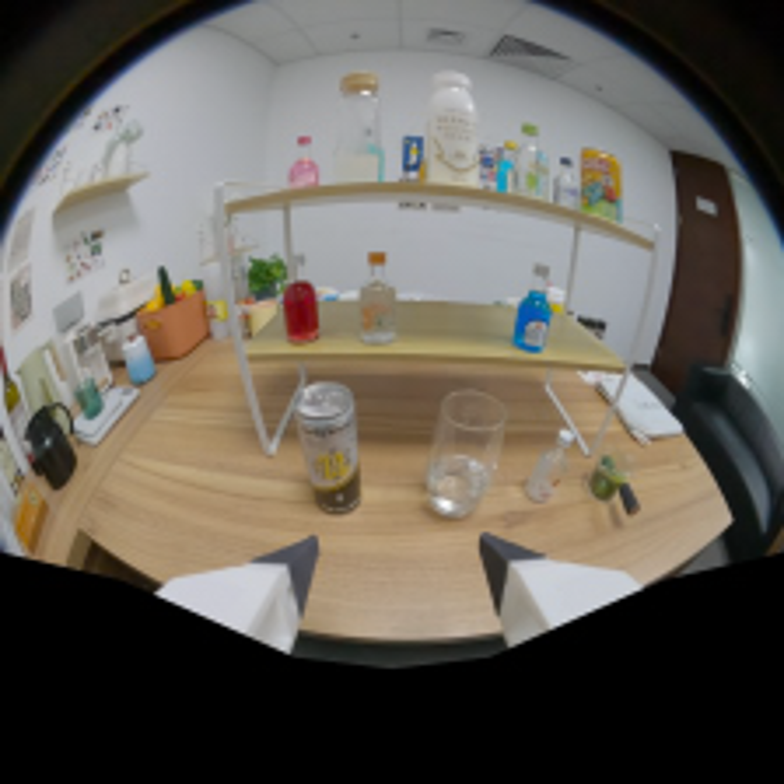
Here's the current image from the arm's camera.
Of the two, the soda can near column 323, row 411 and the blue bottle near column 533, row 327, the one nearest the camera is the soda can.
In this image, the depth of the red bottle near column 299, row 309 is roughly 30.7 cm.
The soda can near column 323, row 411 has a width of 4.5 cm.
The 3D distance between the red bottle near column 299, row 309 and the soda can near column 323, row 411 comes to 12.3 cm.
